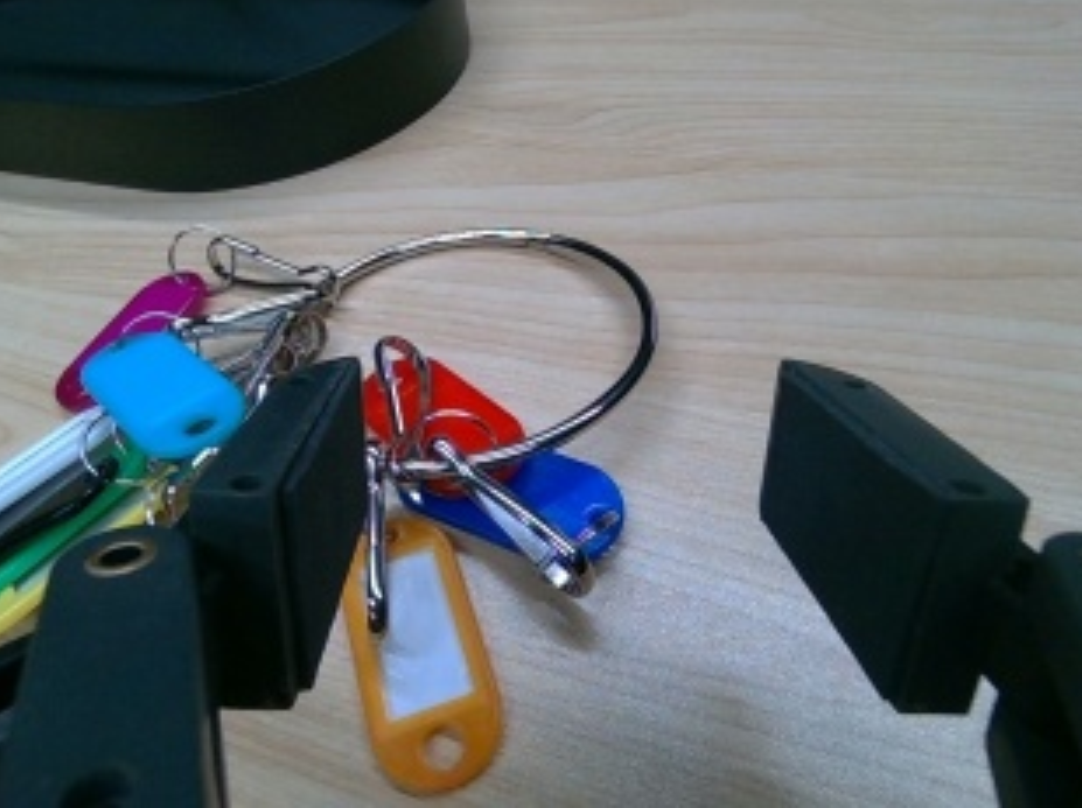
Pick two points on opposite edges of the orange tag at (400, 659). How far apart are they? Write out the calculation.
Physical span ~ 2.2 cm
Edge pixels: (355, 669), (482, 642)
Span in the image = sqrt((482 - 355)**2 + (669 - 642)**2) = 130 px
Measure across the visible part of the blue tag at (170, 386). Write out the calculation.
Physical span ~ 2.1 cm
Edge pixels: (125, 432), (199, 358)
Span in the image = sqrt((199 - 125)**2 + (432 - 358)**2) = 105 px
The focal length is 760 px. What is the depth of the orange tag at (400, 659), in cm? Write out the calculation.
Depth = focal length * physical span / span in the image = 760 * 2.2 / 130 = 12.9 cm
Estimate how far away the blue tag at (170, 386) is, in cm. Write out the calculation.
Depth = focal length * physical span / span in the image = 760 * 2.1 / 105 = 15.2 cm
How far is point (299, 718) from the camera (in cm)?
12.6
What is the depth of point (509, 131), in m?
0.237
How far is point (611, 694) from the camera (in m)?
0.122
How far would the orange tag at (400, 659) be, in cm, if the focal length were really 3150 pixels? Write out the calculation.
Depth = focal length * physical span / span in the image = 3150 * 2.2 / 130 = 53.3 cm
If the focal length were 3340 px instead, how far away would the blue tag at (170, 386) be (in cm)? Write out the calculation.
Depth = focal length * physical span / span in the image = 3340 * 2.1 / 105 = 66.8 cm
